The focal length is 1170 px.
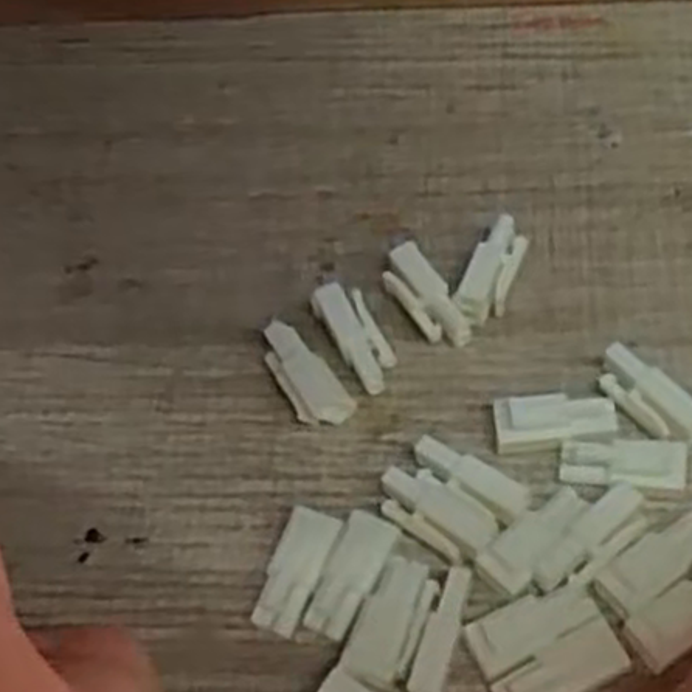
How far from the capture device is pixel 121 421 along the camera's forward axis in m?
0.26

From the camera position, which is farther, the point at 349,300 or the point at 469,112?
the point at 469,112

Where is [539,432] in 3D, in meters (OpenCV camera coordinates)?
(0.040, 0.018, 0.237)

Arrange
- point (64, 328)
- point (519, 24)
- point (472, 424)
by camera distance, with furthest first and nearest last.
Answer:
point (519, 24), point (64, 328), point (472, 424)

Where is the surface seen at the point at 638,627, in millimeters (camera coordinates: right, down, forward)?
(55, 53, 214)

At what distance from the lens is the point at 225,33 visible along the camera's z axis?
1.051ft

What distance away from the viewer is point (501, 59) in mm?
302

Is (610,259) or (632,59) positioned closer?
(610,259)

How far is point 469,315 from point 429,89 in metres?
0.07

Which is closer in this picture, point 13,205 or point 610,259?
point 610,259

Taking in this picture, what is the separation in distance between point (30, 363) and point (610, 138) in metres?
0.15

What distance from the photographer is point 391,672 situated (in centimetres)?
21.6

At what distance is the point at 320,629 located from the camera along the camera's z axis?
0.744 ft

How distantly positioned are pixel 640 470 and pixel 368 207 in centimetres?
9.7

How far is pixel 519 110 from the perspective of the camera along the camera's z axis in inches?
11.53

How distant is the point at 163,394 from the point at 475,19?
0.13 m

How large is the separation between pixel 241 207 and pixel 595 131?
0.09 m

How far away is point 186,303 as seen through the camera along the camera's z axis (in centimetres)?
27.6

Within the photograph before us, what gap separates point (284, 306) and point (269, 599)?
0.239 feet

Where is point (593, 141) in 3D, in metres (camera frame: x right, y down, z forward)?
(0.060, -0.050, 0.284)

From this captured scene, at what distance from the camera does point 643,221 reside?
26.9 centimetres

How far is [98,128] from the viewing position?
1.011ft

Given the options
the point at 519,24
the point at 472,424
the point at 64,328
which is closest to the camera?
the point at 472,424
